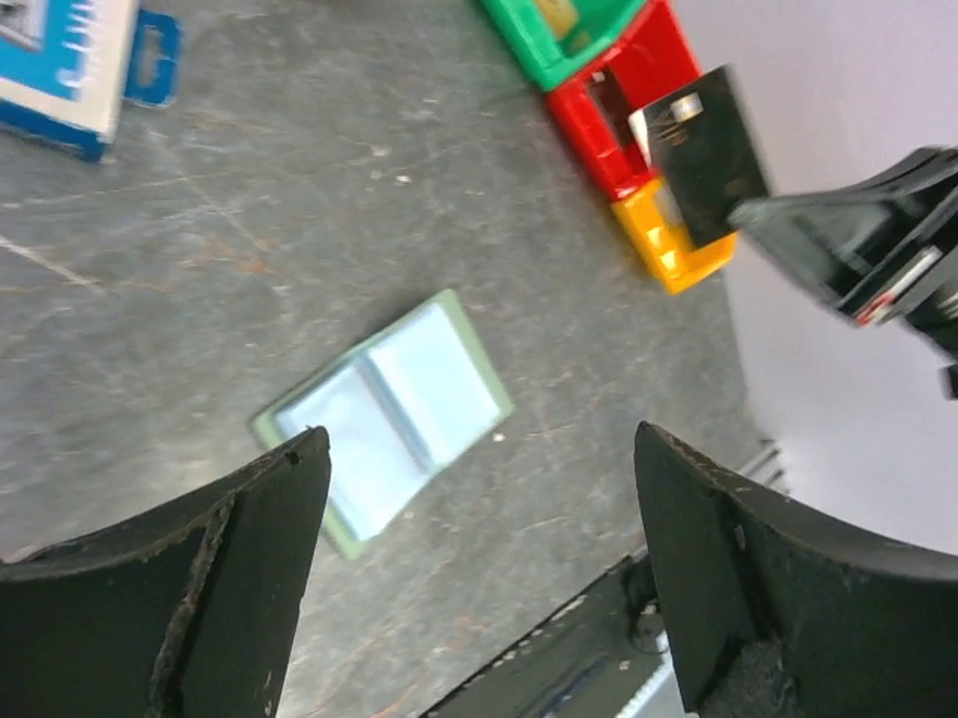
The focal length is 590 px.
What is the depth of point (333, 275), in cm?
37.0
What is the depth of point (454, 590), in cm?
40.5
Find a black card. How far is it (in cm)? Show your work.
Position in the image: (699, 148)
Edge pixels: (676, 92), (734, 207)
Size in pixels = sqrt((734 - 676)^2 + (207 - 92)^2) = 129 px
Physical size: about 7.0 cm
Depth = focal length * physical size / size in pixels = 590 * 7.0 / 129 = 32.0 cm
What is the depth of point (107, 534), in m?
0.080
